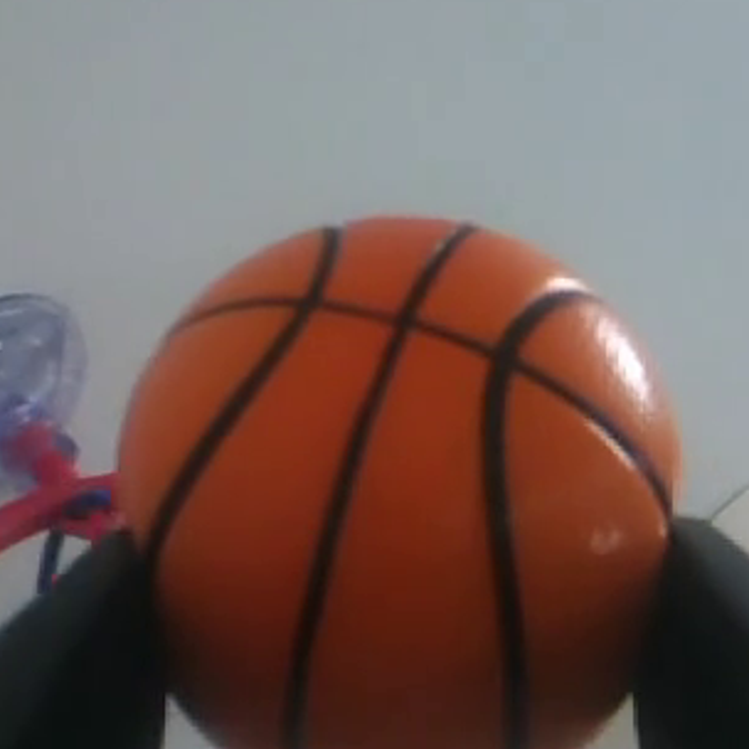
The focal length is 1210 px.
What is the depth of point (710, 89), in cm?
41.2
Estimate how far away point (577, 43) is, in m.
0.315
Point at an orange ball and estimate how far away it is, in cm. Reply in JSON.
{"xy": [397, 471], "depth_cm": 10.2}
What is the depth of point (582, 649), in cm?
10.7
